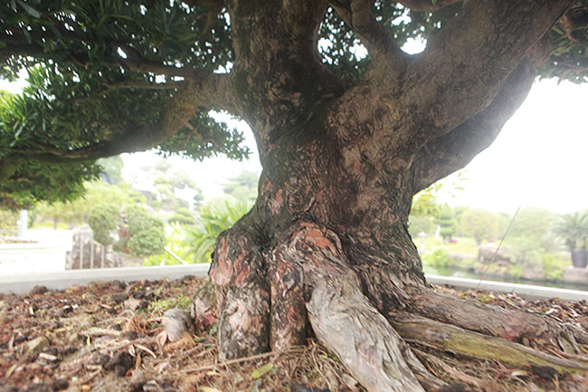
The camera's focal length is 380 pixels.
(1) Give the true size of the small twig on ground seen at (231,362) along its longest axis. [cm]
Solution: 11.7
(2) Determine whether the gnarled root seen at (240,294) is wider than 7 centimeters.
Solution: Yes.
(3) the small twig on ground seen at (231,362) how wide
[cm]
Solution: 0.5
